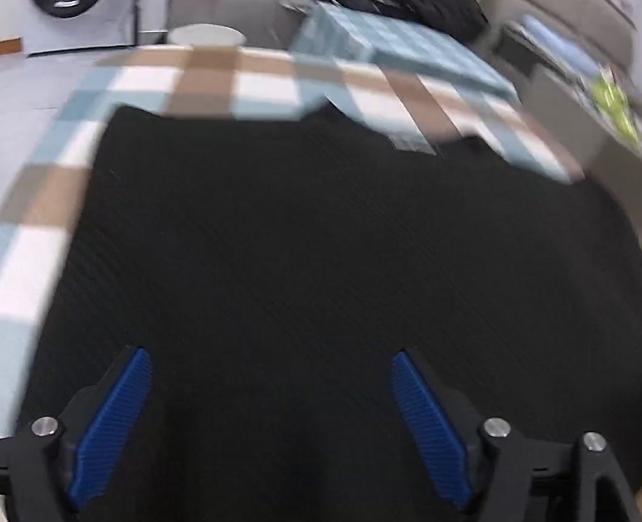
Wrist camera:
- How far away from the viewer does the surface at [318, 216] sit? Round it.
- 0.25 m
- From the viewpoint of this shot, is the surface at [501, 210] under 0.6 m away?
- Yes
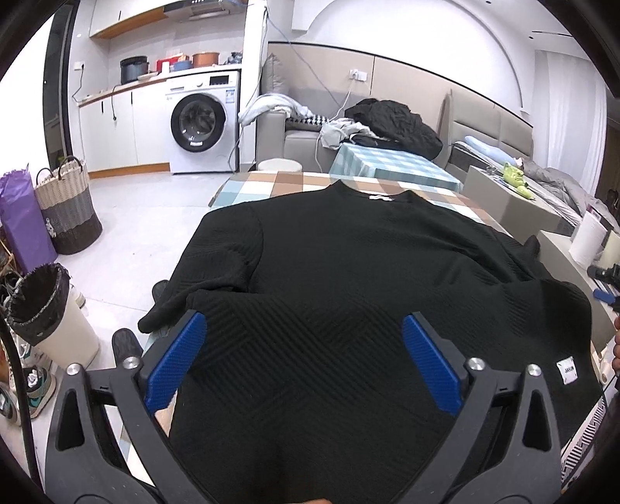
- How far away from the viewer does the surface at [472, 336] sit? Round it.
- 0.23 m
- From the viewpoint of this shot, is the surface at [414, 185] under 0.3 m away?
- No
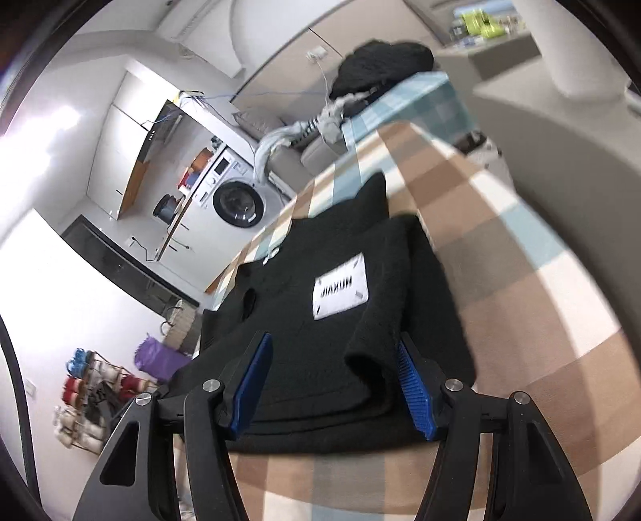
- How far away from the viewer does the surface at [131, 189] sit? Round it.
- 2.46 m
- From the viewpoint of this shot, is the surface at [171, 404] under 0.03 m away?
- No
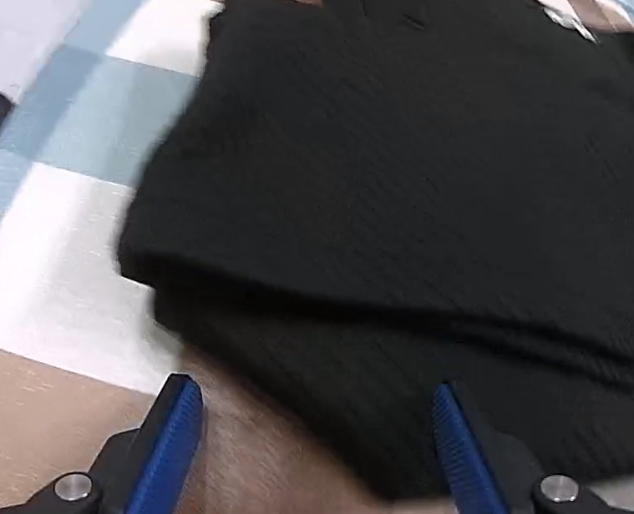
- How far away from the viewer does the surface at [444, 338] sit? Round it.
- 0.15 m
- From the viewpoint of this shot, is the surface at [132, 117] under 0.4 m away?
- Yes
